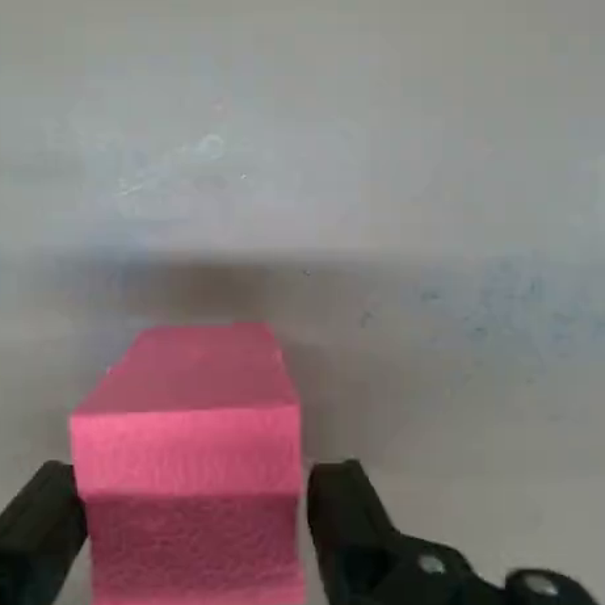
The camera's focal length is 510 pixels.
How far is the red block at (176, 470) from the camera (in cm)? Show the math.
Real size ≈ 5.2 cm
Endpoints: (75, 477), (303, 463)
Size in the image = √((303 - 75)² + (477 - 463)²) = 228 px
Distance = focal length × real size / size in the image = 510 × 5.2 / 228 = 11.6 cm
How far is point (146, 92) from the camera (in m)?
0.23
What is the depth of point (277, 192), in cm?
23.8
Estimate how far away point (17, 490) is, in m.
0.26
